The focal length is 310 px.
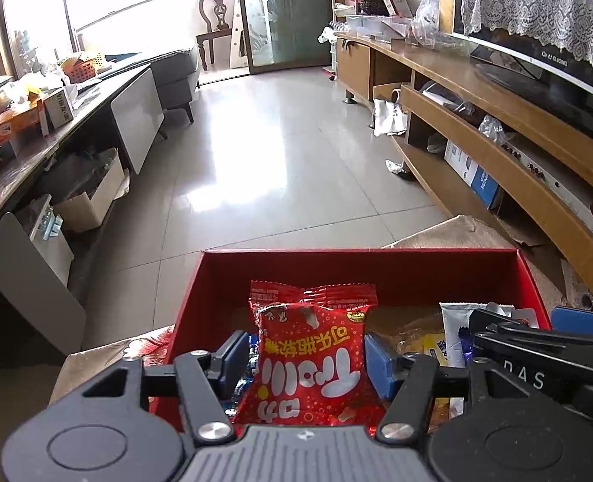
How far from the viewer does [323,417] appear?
0.390 ft

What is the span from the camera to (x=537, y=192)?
0.350 meters

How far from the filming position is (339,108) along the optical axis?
139.8cm

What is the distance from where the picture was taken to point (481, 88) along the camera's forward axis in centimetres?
46.1

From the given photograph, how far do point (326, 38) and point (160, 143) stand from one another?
3.524 ft

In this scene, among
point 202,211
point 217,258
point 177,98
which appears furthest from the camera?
point 177,98

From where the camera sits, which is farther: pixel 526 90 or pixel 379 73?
pixel 379 73

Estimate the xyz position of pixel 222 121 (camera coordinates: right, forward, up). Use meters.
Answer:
(-0.359, 1.408, 0.582)

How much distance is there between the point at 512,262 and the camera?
218 millimetres

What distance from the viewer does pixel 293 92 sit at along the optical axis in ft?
5.449

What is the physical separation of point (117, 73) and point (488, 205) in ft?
4.969

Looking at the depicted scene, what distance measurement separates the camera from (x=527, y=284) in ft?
0.641

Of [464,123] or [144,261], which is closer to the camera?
[464,123]

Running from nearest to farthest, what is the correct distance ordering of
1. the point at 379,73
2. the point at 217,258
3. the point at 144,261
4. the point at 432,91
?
the point at 217,258, the point at 432,91, the point at 144,261, the point at 379,73

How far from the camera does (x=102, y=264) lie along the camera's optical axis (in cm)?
73.2

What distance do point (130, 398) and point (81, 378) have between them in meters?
0.254

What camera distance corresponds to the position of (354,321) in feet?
0.441

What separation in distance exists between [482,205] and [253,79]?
191.3cm

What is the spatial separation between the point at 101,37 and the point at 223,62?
1455 millimetres

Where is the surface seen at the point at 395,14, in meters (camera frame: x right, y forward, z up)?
(0.381, 0.957, 0.911)

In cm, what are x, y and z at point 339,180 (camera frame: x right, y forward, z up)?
(12.8, 91.6, 18.1)

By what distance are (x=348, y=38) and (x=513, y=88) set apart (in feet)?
2.794

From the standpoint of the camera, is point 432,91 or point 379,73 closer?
point 432,91
